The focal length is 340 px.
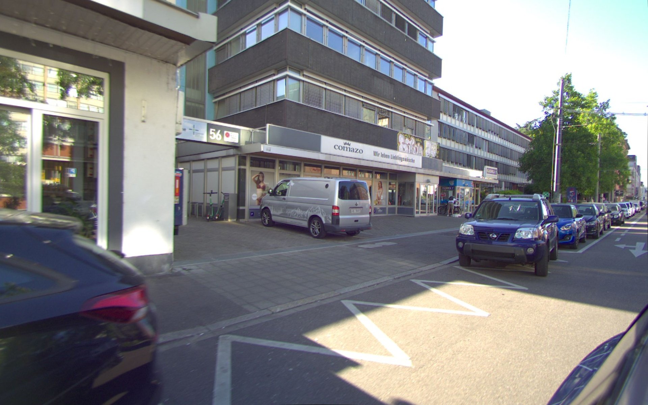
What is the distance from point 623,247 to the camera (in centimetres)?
1079

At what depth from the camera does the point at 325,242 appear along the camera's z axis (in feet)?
32.4

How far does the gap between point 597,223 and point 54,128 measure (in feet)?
63.5

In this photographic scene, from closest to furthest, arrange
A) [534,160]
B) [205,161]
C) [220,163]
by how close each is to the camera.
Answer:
1. [220,163]
2. [205,161]
3. [534,160]

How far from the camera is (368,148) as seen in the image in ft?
58.4

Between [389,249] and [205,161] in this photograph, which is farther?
[205,161]

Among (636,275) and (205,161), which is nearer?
(636,275)

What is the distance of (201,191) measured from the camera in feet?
54.2

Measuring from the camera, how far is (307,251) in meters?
8.43

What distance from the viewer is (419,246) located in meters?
9.90

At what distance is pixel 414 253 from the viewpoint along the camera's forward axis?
8.90 metres

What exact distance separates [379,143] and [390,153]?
89 cm

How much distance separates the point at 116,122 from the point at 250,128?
9.07 m

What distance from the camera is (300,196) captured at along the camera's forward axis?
11.4 m

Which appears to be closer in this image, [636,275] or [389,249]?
[636,275]

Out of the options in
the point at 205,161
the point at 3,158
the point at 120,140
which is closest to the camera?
the point at 120,140

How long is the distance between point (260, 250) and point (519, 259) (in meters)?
5.72

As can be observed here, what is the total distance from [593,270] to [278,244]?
7350 mm

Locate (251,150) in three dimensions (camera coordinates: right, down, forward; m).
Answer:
(-2.66, -1.84, 13.18)

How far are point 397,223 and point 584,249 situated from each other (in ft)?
24.4

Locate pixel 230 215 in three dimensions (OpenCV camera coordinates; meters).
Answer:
(-3.68, 0.67, 13.86)

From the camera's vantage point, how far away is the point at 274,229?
39.4ft

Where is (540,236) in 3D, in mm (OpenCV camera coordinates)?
(4379, 722, 6655)
